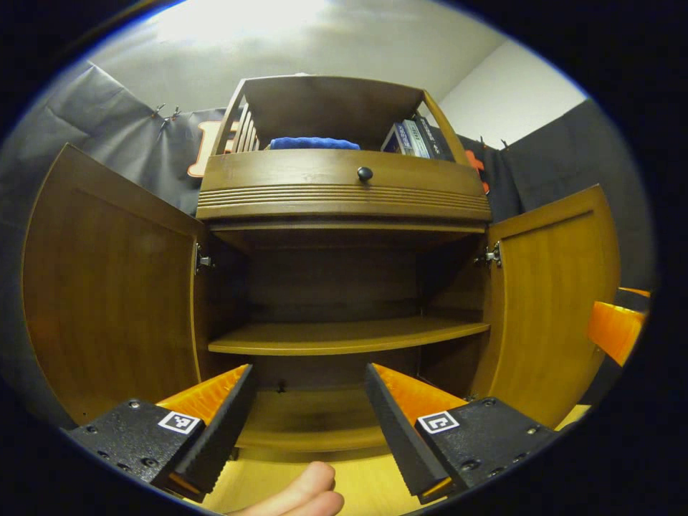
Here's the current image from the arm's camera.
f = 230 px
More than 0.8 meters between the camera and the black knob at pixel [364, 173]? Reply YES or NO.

NO

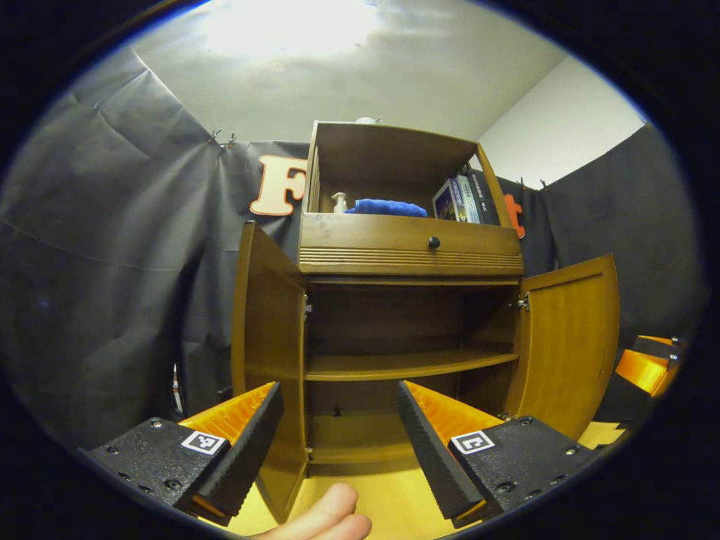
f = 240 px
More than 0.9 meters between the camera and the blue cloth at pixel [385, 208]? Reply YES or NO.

NO

